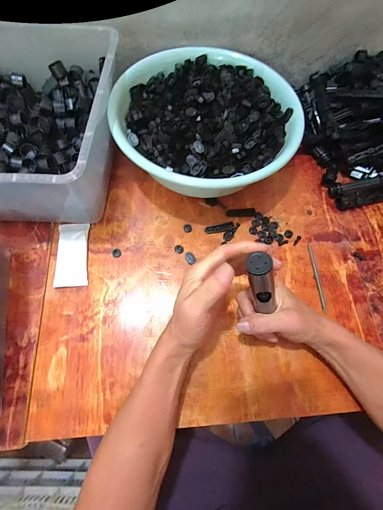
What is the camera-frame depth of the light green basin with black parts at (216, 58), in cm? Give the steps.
Opposite edges: (107, 120), (304, 120)
Actual size across the view ~ 35.0 cm
Apparent size = 304 - 107 = 197 px
Focal length ~ 250 px
Depth = focal length * actual size / apparent size = 250 * 35.0 / 197 = 44.4 cm
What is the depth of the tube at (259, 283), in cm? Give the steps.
Opposite edges: (258, 251), (263, 314)
Actual size across the view ~ 6.7 cm
Apparent size = sqrt((263 - 258)**2 + (314 - 251)**2) = 63 px
Depth = focal length * actual size / apparent size = 250 * 6.7 / 63 = 26.6 cm
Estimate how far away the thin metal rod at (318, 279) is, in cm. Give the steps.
Opposite edges: (309, 245), (325, 313)
Actual size across the view ~ 11.4 cm
Apparent size = sqrt((325 - 309)**2 + (313 - 245)**2) = 70 px
Depth = focal length * actual size / apparent size = 250 * 11.4 / 70 = 40.7 cm
